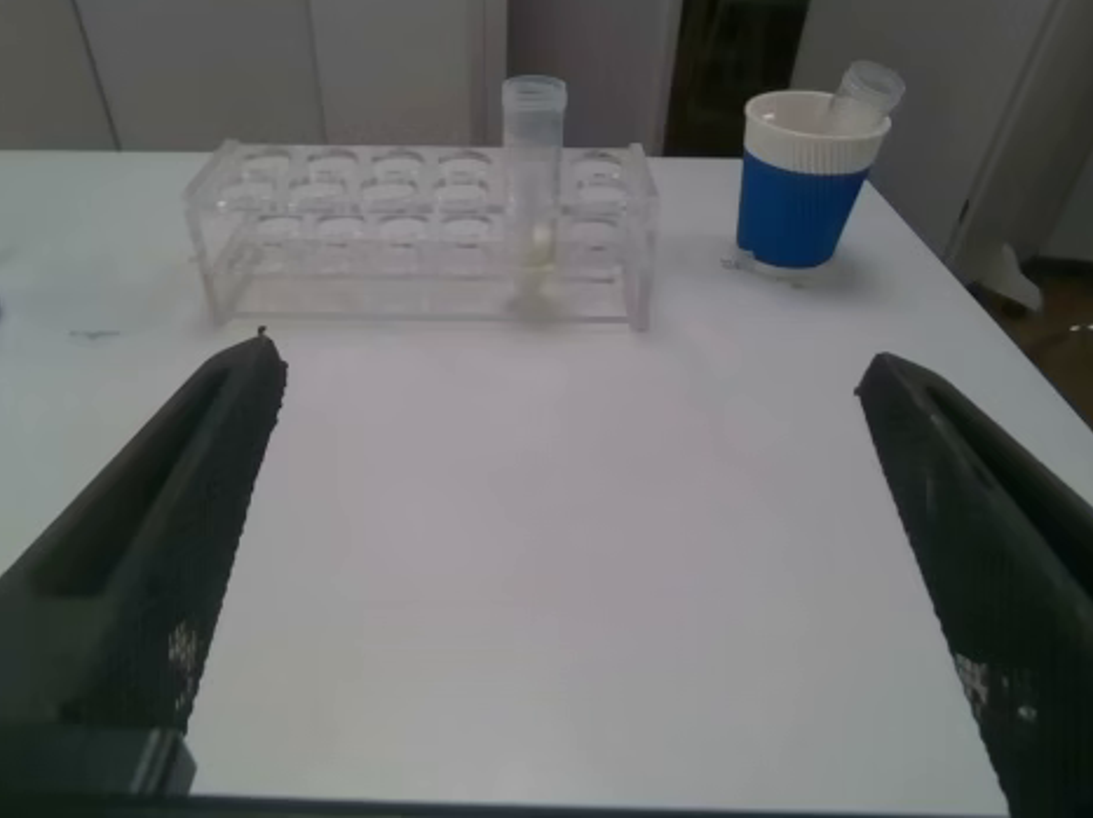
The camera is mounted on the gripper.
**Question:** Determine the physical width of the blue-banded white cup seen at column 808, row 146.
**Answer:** 6.3 cm

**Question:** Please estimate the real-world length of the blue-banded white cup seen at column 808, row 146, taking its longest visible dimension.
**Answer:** 10.5 cm

